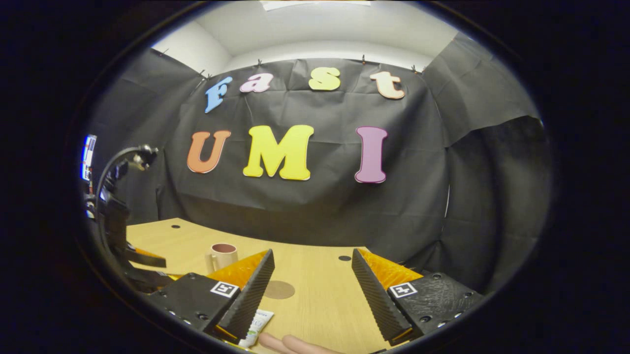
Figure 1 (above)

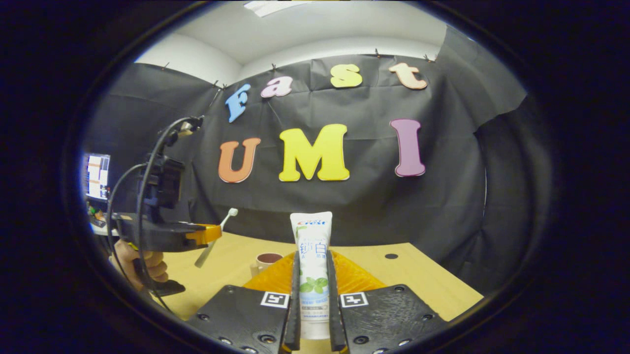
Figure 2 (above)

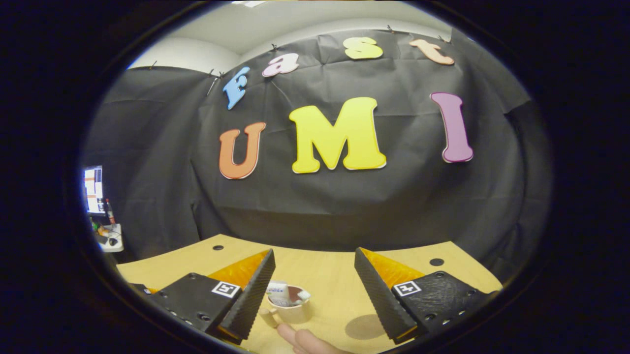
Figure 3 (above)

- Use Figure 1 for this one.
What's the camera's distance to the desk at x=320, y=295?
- Roughly 12.8in.
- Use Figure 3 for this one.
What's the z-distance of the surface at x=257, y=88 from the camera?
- Roughly 30.8in.
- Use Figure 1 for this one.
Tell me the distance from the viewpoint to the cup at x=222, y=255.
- Roughly 12.9in.
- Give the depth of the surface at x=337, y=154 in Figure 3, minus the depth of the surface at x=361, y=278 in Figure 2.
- 20.3in.
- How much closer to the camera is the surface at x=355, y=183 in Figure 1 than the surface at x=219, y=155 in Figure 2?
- 12.2in.
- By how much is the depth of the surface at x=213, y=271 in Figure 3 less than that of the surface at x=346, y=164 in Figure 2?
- 15.0in.
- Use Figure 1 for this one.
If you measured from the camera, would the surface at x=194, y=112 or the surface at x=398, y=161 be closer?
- The surface at x=398, y=161.
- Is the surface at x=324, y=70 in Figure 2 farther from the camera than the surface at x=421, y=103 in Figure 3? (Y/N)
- Y.
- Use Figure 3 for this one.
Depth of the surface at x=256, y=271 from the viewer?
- Roughly 3.8in.
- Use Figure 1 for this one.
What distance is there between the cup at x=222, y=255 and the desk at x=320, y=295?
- Roughly 11.6in.
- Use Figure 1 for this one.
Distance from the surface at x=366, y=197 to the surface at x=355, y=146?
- Roughly 11.0in.
